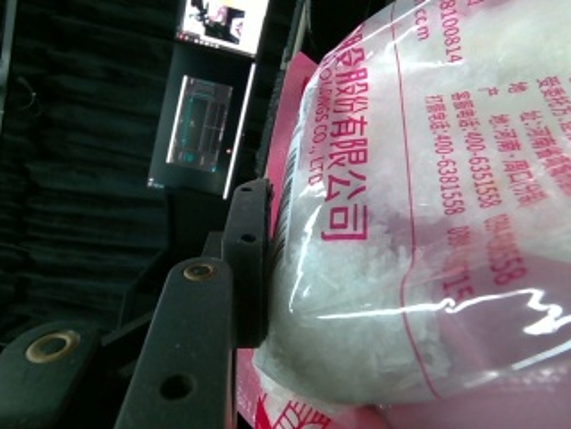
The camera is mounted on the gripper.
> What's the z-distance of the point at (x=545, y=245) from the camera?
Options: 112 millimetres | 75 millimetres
75 millimetres
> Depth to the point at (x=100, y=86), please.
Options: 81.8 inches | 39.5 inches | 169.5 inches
81.8 inches
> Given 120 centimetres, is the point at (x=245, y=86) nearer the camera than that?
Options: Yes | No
No
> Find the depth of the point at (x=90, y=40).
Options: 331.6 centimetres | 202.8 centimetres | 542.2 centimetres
202.8 centimetres
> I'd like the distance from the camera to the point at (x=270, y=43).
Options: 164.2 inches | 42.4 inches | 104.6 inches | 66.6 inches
66.6 inches
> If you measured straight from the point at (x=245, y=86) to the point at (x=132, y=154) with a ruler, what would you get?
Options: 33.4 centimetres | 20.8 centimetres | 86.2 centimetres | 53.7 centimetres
86.2 centimetres
